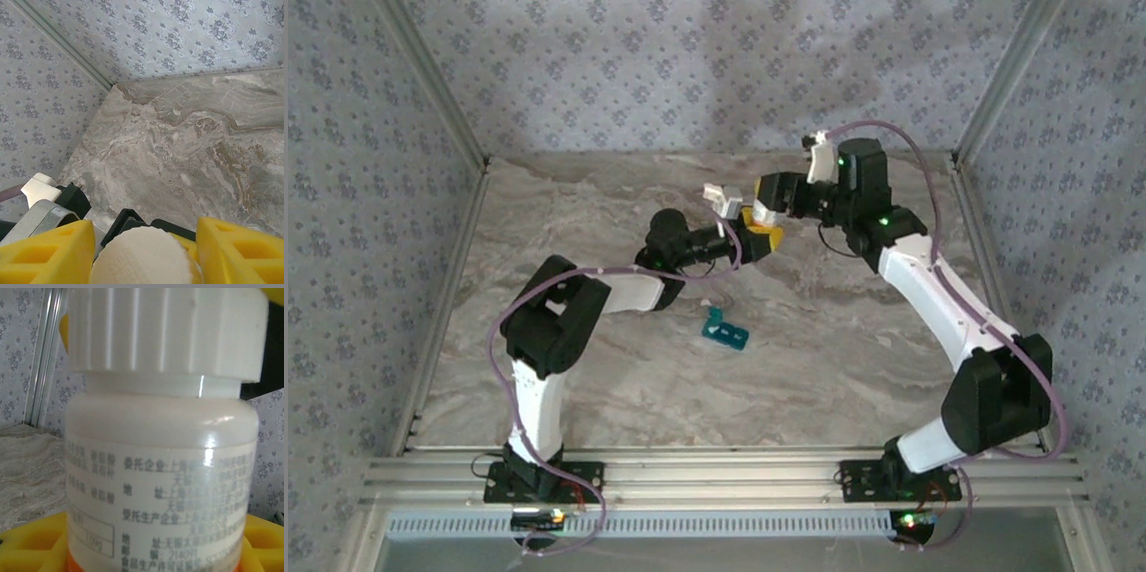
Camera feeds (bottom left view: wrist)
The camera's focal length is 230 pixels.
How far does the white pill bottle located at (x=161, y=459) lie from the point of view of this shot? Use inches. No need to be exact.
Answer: 2 in or so.
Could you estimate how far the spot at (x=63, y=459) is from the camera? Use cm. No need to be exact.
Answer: Estimated at 53 cm.
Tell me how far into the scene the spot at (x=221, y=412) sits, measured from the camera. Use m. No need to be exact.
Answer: 0.05 m.
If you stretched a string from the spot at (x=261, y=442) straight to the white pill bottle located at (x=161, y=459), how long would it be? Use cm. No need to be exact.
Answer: Close to 61 cm.
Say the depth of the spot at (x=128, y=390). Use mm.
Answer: The spot at (x=128, y=390) sits about 50 mm away.
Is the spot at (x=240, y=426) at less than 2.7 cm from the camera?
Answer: no
